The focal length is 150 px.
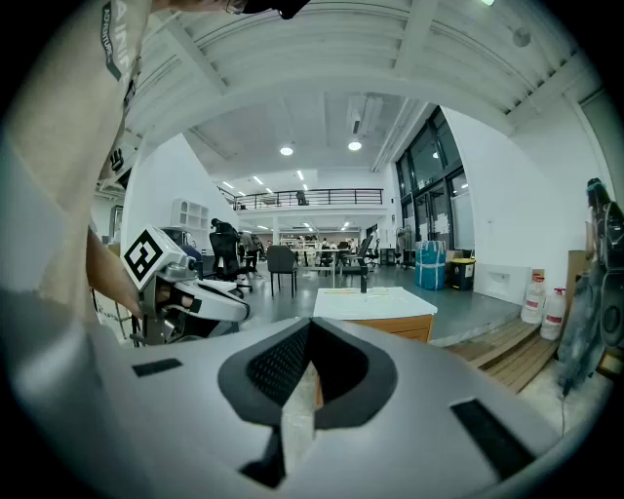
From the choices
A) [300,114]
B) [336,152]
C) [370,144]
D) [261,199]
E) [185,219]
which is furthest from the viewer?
[261,199]

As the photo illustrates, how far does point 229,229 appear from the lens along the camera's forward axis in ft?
6.526

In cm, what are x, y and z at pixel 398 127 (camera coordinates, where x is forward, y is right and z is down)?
(367.1, 287.1, -397.1)

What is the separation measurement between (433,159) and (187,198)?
262.48 inches

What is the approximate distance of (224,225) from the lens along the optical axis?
1975 mm

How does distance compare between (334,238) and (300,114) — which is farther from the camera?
(334,238)

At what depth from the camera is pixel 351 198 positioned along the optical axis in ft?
22.275

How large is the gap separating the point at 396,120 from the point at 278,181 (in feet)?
21.183

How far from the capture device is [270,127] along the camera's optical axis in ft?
16.017

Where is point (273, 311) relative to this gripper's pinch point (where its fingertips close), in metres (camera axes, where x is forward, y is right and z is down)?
(1.649, -0.487, 0.784)

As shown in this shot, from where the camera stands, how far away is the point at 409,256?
4.962m

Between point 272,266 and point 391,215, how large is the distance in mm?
5680

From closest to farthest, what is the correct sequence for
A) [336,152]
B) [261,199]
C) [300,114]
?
1. [300,114]
2. [336,152]
3. [261,199]

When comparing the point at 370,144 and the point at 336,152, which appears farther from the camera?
the point at 336,152

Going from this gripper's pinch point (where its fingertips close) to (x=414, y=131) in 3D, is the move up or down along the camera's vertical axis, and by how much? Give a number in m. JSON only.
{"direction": "up", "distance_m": 3.754}

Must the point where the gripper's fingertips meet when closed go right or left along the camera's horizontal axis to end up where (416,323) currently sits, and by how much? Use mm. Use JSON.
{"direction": "right", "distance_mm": 495}

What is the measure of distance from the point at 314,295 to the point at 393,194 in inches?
215.18

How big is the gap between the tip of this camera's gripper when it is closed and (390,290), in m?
1.005

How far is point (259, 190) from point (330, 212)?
184.63 inches

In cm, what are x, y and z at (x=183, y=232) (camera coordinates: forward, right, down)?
(180.9, -194.9, -20.8)

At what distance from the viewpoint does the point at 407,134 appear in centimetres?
362.4

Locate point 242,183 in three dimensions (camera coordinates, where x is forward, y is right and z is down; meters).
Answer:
(8.144, -4.294, -3.845)

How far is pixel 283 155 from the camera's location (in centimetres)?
658.6

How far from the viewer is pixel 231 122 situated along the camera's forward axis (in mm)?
4285

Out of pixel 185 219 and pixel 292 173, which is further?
pixel 292 173

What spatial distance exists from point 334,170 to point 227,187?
6.707 m

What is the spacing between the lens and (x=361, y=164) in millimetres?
6492
